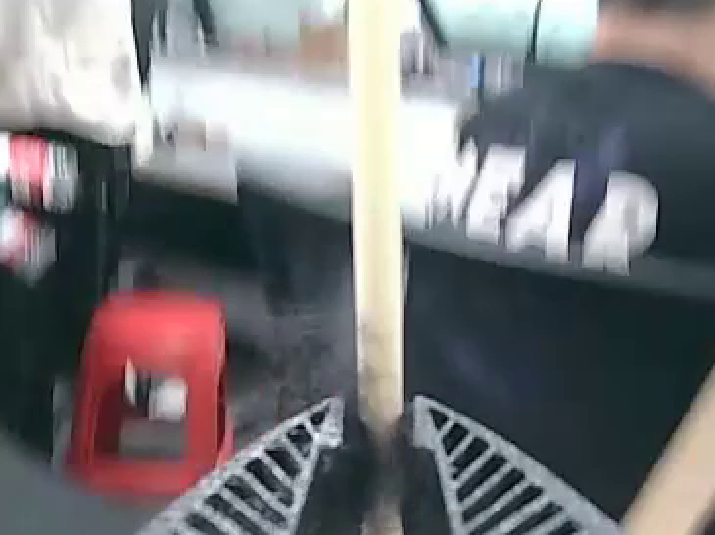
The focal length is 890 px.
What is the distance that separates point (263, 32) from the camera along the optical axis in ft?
8.122

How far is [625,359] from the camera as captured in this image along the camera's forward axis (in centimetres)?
60.8

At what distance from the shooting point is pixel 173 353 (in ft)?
4.920

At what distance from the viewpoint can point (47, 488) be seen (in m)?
0.588

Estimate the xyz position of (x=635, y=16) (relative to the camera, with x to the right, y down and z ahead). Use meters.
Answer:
(0.219, -0.198, 0.686)

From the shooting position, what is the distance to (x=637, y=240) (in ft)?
2.002

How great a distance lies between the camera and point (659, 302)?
59.3 cm

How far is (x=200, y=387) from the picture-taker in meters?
1.515

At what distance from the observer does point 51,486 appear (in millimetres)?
591

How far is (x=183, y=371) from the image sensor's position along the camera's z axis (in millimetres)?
1507
